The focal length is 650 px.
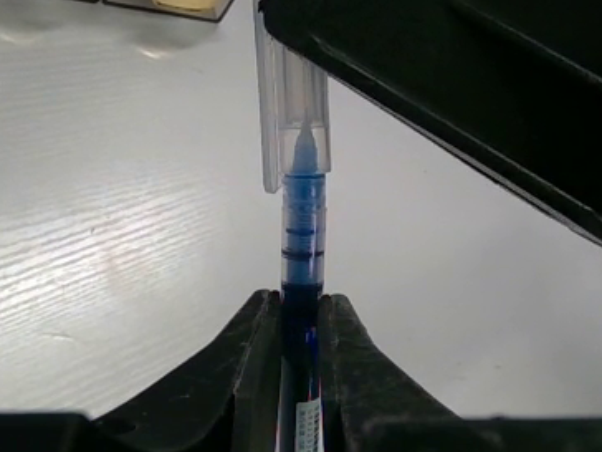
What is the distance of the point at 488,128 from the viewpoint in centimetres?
12.6

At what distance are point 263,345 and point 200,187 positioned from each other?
268 mm

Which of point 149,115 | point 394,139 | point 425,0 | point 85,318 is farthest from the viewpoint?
point 394,139

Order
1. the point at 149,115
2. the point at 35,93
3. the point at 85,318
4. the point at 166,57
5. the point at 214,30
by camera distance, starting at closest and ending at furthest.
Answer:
the point at 85,318
the point at 35,93
the point at 149,115
the point at 166,57
the point at 214,30

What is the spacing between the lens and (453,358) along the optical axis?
1.351ft

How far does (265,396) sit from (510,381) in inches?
14.07

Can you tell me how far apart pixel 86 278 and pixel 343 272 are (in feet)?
0.500

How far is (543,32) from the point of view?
0.123 m

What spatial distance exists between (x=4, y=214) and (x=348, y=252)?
7.70 inches

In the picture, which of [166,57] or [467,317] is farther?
[467,317]

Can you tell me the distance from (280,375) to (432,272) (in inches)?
11.92

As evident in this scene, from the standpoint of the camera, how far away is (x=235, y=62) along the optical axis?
426 millimetres

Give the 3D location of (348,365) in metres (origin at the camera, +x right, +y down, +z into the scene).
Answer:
(0.007, 0.021, 0.097)

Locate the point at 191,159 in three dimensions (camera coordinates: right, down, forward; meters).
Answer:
(-0.063, -0.038, 0.376)

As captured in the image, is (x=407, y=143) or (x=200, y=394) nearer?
(x=200, y=394)

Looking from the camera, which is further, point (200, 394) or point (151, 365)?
point (151, 365)

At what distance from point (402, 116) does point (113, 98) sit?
275 mm

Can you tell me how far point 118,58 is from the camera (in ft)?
1.248

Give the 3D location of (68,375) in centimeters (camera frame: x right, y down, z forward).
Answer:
(-10.5, 6.7, 29.4)

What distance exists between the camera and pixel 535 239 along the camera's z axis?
19.89 inches

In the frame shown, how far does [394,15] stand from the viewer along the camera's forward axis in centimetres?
12.6

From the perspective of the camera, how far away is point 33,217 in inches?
12.45

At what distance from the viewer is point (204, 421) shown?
0.252 feet
